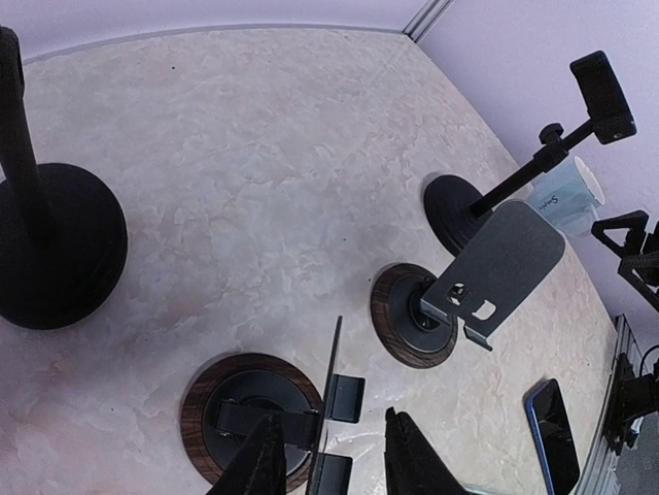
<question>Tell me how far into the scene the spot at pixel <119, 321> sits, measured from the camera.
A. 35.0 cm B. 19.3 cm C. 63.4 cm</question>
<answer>B</answer>
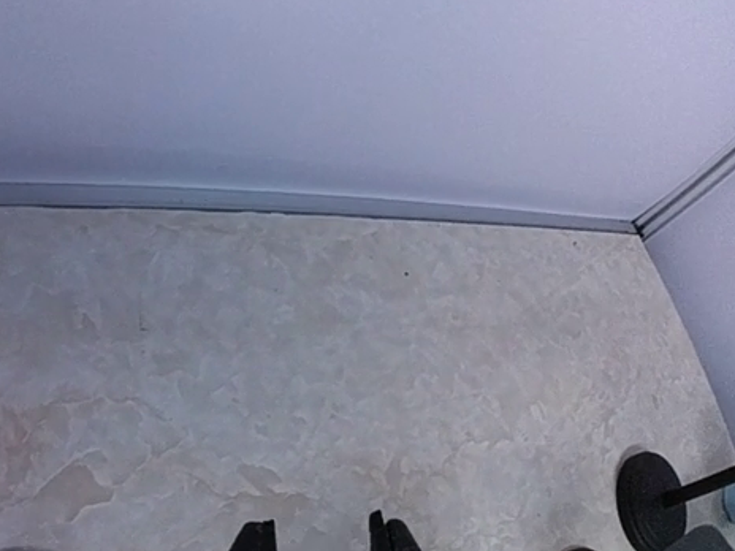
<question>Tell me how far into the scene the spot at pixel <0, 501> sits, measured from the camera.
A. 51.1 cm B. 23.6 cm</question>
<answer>B</answer>
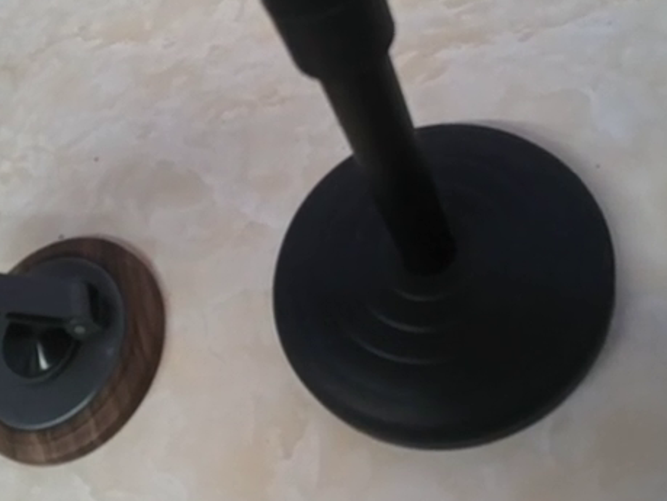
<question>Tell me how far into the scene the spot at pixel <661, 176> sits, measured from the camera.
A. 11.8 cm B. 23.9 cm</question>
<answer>B</answer>
